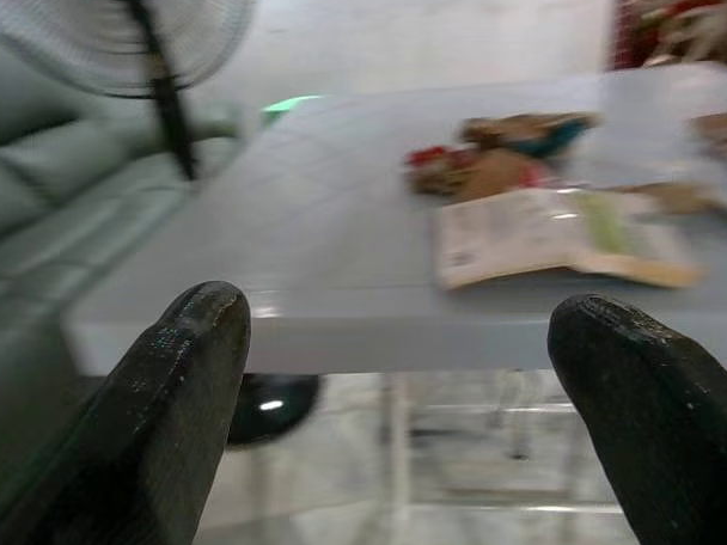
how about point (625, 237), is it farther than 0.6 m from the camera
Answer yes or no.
No

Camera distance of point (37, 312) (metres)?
Around 0.95 m

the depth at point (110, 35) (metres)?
Around 0.78 m

